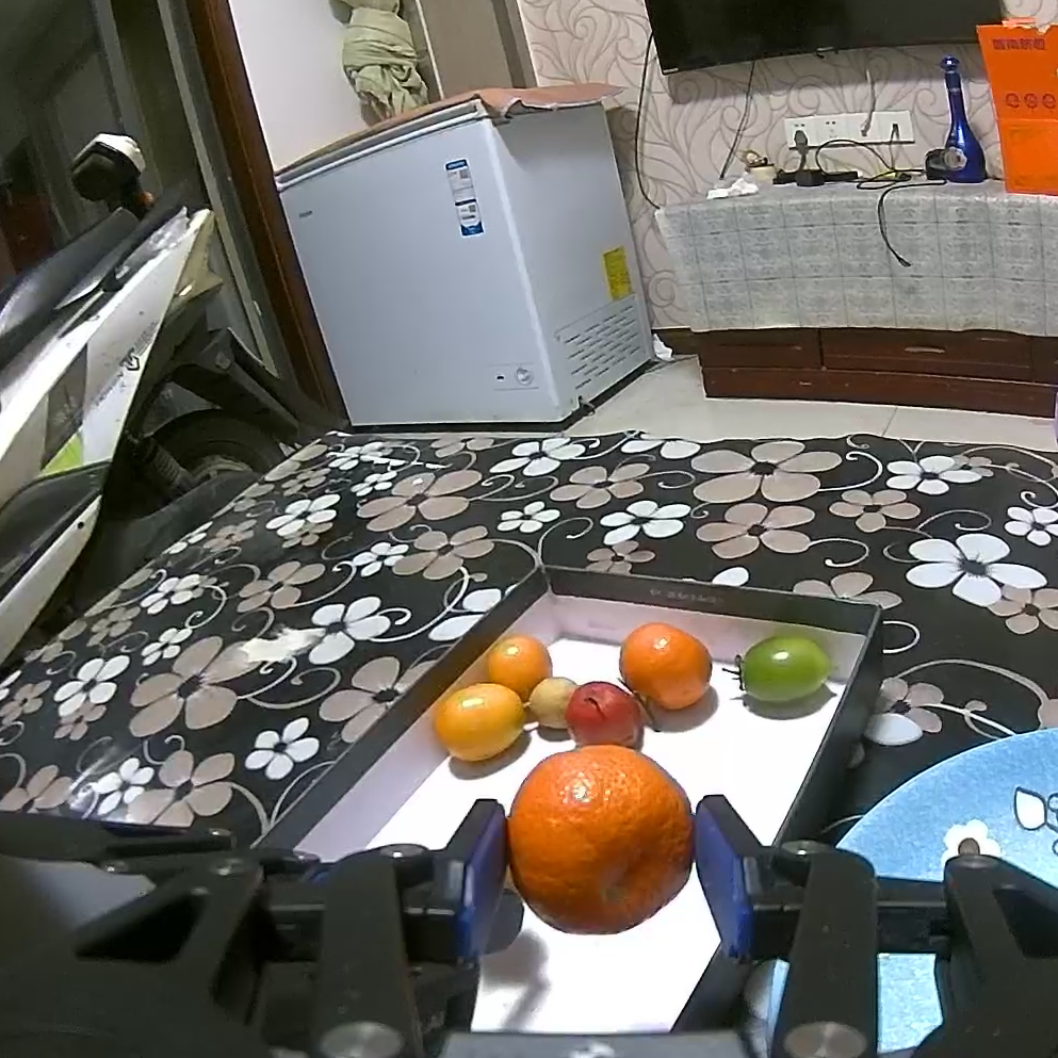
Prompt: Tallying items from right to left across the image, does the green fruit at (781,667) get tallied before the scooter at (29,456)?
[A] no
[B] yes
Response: B

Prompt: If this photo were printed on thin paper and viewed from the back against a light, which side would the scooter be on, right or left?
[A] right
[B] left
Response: A

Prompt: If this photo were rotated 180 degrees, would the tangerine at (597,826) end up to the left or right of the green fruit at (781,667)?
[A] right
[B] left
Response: A

